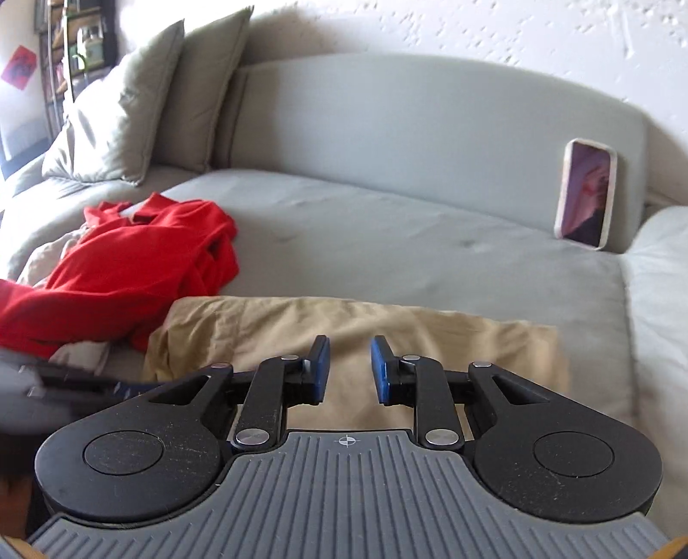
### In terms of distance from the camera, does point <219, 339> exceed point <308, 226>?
No.

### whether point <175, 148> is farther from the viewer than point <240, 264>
Yes.

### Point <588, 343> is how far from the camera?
246 millimetres.

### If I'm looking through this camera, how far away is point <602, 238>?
374 millimetres.

